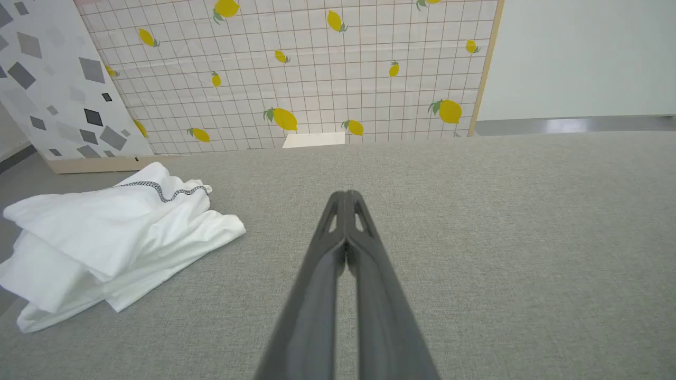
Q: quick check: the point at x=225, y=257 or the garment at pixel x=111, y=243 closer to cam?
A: the garment at pixel x=111, y=243
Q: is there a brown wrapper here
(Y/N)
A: N
